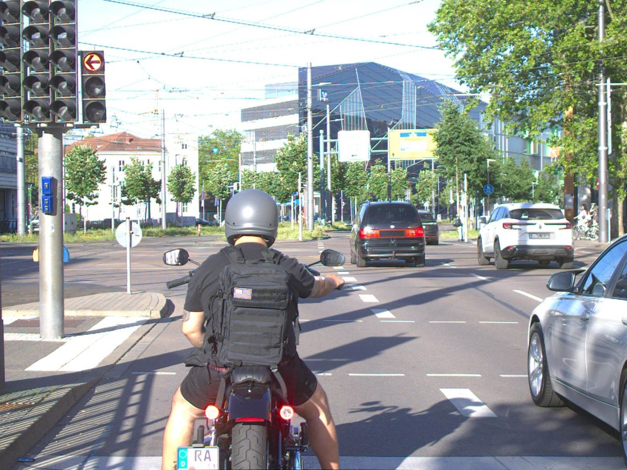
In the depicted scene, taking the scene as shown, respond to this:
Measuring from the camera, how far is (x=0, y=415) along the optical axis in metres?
9.04

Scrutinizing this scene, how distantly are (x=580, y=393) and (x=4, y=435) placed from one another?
394cm

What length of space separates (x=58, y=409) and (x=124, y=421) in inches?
21.2

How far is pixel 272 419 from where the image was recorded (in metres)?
5.73

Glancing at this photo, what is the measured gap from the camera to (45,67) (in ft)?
48.3

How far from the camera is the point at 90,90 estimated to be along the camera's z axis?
1471 centimetres

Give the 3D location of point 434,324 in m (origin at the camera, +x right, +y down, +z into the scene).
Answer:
(1.61, 1.18, 17.93)

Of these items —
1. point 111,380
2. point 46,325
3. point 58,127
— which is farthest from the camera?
point 46,325

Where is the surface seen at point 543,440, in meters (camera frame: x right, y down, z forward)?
(1.55, 1.38, 9.09)

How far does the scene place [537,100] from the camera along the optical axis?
74.4 meters

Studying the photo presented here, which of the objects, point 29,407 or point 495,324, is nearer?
point 29,407

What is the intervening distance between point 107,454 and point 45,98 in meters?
7.18

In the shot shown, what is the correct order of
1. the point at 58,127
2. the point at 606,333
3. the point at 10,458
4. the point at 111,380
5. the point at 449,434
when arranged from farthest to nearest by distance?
the point at 58,127 > the point at 111,380 > the point at 449,434 > the point at 606,333 > the point at 10,458

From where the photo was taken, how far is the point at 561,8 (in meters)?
62.7

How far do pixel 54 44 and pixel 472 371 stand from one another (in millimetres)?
5839

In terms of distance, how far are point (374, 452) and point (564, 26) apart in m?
57.3

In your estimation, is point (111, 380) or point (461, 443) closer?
point (461, 443)

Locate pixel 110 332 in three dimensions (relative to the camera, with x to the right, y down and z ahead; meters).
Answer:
(-2.42, 1.16, 15.95)

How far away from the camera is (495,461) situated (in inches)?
325

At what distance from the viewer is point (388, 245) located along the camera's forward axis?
33.3m

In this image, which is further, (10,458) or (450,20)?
(450,20)

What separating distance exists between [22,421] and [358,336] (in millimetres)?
7616

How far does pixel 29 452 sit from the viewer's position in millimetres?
8112
